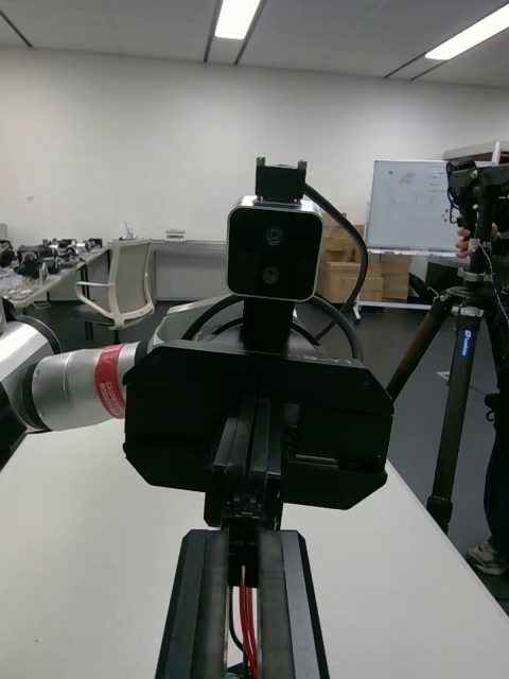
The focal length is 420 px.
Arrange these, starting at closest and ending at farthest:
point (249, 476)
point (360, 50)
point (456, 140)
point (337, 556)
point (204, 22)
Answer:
point (249, 476) < point (337, 556) < point (204, 22) < point (360, 50) < point (456, 140)

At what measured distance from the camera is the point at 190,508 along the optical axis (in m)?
0.66

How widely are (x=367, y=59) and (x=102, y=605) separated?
5.28 m

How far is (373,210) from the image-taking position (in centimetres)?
434.8

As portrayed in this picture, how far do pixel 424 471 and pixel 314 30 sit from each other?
3879mm

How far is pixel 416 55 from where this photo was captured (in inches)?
166.87

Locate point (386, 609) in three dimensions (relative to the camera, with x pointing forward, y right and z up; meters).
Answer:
(0.504, 0.168, -0.328)

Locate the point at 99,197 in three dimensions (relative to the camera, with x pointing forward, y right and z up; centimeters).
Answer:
(444.1, -160.0, 152.9)

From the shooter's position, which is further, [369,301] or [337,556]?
[369,301]

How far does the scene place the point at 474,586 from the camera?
540 mm

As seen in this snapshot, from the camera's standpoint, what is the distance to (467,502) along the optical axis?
1.88 m

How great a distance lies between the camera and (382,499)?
2.302 feet

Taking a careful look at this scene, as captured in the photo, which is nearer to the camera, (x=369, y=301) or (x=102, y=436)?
(x=102, y=436)

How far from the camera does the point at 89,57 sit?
417.6 cm

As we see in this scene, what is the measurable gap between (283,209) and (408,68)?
5.52m

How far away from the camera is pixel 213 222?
469.1cm

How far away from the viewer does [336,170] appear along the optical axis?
473.7cm

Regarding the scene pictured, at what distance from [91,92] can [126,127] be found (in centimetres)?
46.8

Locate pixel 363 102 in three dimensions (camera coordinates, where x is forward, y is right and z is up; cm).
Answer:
(466.6, 129.3, 269.2)

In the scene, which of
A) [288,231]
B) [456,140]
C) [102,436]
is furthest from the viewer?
[456,140]

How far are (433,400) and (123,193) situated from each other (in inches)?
144.02

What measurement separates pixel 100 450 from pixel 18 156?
4530mm

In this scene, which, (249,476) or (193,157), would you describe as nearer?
(249,476)
